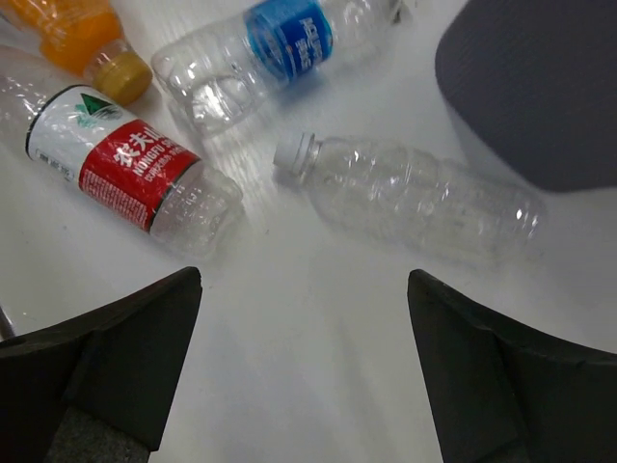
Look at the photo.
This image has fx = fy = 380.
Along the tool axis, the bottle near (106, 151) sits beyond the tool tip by 102 millimeters.
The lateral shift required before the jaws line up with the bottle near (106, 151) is 124 millimeters left.
